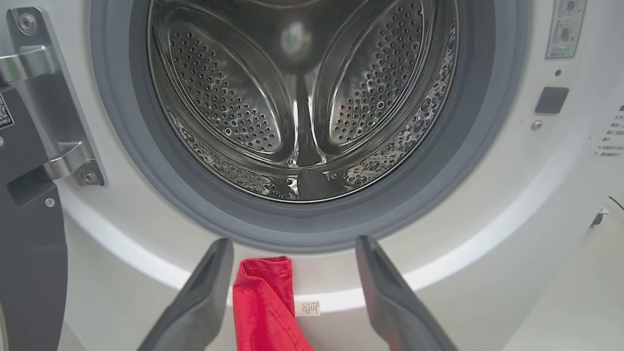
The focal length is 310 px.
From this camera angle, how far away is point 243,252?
30.3 centimetres

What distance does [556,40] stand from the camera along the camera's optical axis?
0.735ft

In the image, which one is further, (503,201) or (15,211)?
(503,201)

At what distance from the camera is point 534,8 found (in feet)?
0.704

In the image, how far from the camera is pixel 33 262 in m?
0.196

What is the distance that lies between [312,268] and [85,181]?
220 mm

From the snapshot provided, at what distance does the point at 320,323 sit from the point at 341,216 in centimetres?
15.1

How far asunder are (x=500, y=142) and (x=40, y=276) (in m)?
0.362

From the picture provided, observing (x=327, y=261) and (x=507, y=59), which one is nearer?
(x=507, y=59)

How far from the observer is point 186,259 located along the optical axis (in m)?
0.298

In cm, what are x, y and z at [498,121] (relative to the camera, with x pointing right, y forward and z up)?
(14.0, 25.0, 4.0)

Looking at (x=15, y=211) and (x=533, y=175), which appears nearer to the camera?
(x=15, y=211)

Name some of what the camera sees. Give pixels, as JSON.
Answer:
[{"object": "drum", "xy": [296, 94]}]

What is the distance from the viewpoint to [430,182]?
27.8 centimetres

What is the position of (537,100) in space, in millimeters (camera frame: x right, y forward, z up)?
(165, 244, 54)

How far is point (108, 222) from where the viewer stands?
0.853ft

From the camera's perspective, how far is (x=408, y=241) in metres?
0.305

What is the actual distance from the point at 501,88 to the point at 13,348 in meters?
0.383
